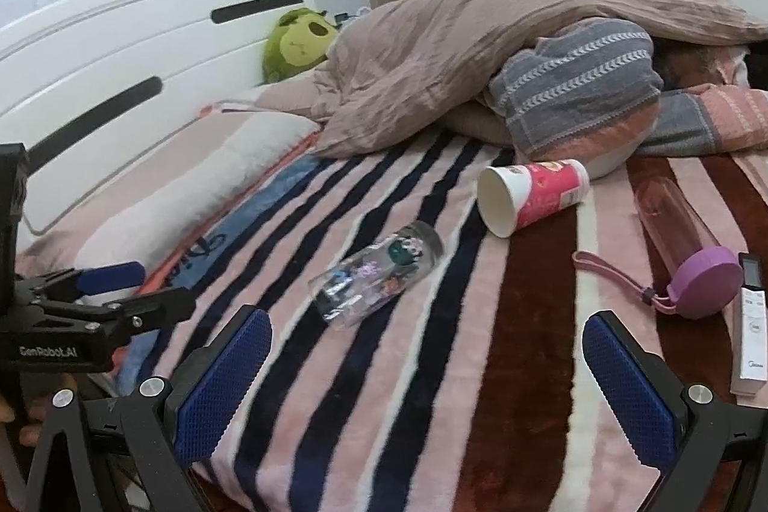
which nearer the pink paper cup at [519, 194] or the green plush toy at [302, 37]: The pink paper cup
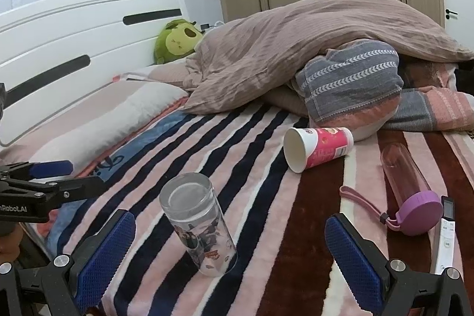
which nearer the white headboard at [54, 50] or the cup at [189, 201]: The cup
